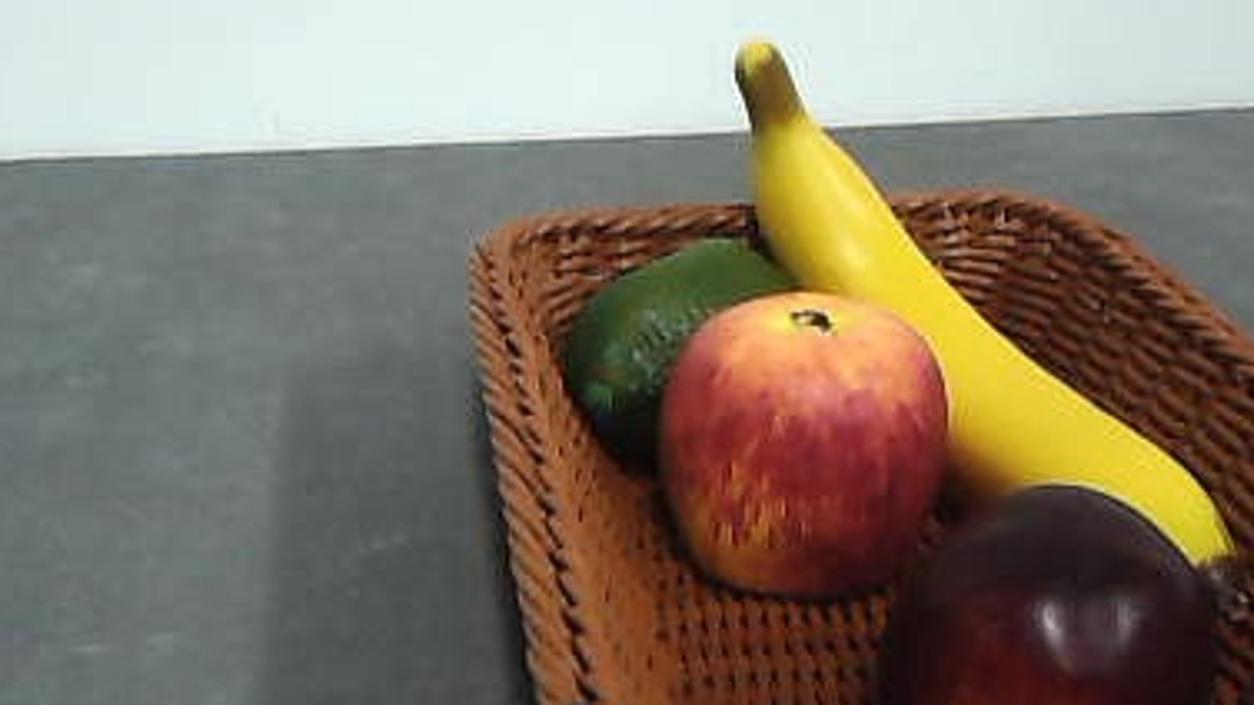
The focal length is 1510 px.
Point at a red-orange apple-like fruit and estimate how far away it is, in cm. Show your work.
Location: (803, 407)
Edges: (803, 290), (803, 596)
Span in the image = 596 - 290 = 306 px
True span ~ 7.4 cm
Depth = focal length * true span / span in the image = 1510 * 7.4 / 306 = 36.5 cm
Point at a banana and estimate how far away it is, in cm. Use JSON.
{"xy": [1026, 430], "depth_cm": 37.0}
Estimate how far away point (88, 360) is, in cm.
52.1
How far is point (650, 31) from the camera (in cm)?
72.9
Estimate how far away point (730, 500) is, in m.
0.353
